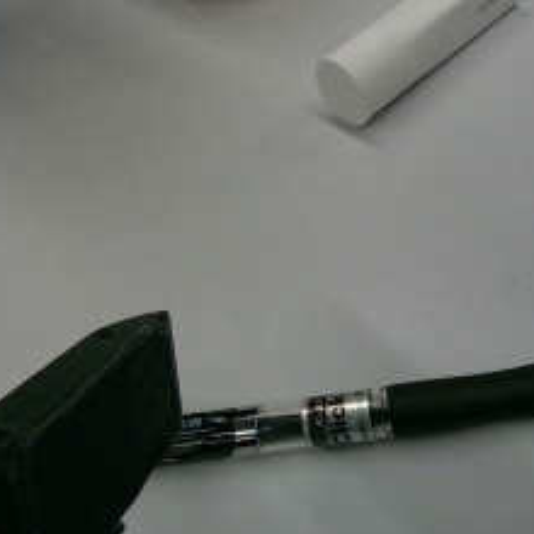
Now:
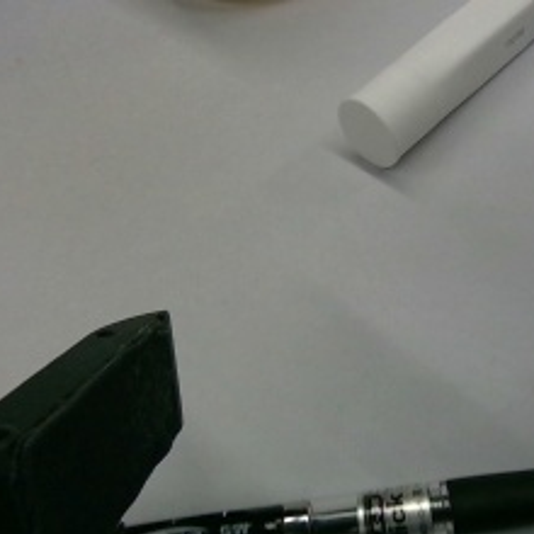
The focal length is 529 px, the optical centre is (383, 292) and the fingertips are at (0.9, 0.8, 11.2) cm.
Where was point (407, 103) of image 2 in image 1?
[378, 61]
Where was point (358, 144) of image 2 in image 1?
[335, 106]
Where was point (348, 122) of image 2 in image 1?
[324, 82]
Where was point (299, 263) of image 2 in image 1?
[275, 210]
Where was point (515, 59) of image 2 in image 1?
[492, 26]
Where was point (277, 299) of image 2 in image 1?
[253, 241]
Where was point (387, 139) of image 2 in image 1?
[359, 98]
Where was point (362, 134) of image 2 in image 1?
[338, 94]
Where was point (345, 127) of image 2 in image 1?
[322, 87]
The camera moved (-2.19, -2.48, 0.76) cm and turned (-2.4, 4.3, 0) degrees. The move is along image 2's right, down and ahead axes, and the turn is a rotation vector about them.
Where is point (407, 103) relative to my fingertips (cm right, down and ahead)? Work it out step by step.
Same point in image 1: (378, 61)
Lens distortion: small
With the camera's turn undone = (378, 61) rotated by (2.4, -4.3, 0) degrees = (338, 33)
Disparity in y = 33 − 103 = -70 px
Pixels from centre = 33 − 292 = -259 px
Depth = (focal length × move down − pixels from centre × move ahead) / disparity = (529 × (-2.48) − (-259) × 0.76) / (-70) = (-1311.92 − (-196.84)) / (-70) = -1115.08 / (-70) = 15.9 cm
Right of the camera = (x − centre x) × depth / focal length = (407 − 383) × 15.9 / 529 = 0.7 cm
Down from the camera = (y − centre y) × depth / focal length = (103 − 292) × 15.9 / 529 = -5.7 cm
From the fingertips = (right, down, depth) − fingertips = (0.7, -5.7, 15.9) − (0.9, 0.8, 11.2) = (-0.2, -6.5, 4.7) cm
Is that point where the fingertips would close? no
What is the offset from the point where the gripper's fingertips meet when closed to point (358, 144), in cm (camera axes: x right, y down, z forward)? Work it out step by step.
Same point in image 1: (335, 106)
Lens distortion: small
With the camera's turn undone = (335, 106) rotated by (2.4, -4.3, 0) degrees = (294, 79)
Disparity in y = 79 − 144 = -65 px
Pixels from centre = 79 − 292 = -213 px
Depth = (focal length × move down − pixels from centre × move ahead) / disparity = (529 × (-2.48) − (-213) × 0.76) / (-65) = (-1311.92 − (-161.88)) / (-65) = -1150.04 / (-65) = 17.7 cm
Right of the camera = (x − centre x) × depth / focal length = (358 − 383) × 17.7 / 529 = -0.8 cm
Down from the camera = (y − centre y) × depth / focal length = (144 − 292) × 17.7 / 529 = -5.0 cm
From the fingertips = (right, down, depth) − fingertips = (-0.8, -5.0, 17.7) − (0.9, 0.8, 11.2) = (-1.7, -5.8, 6.5) cm
Is that point where the fingertips would close? no
